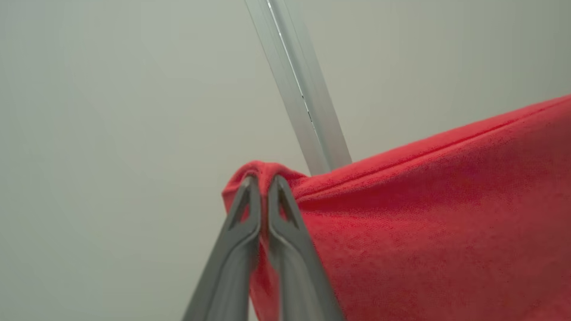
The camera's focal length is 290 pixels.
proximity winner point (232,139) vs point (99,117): Point (99,117).
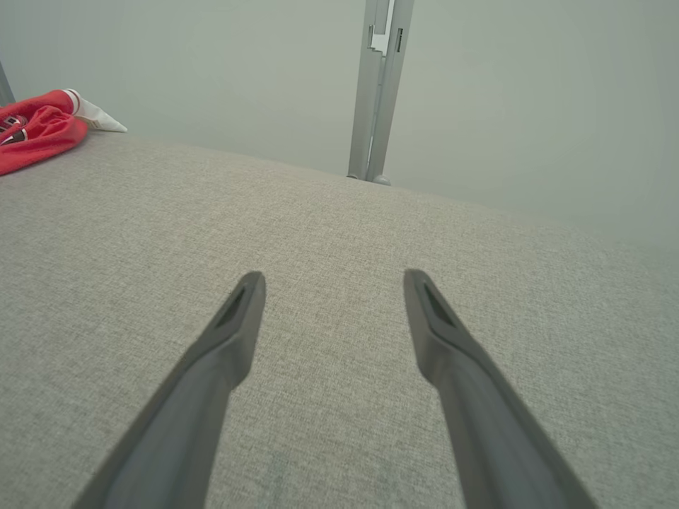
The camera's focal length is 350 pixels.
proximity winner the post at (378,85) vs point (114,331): Point (114,331).
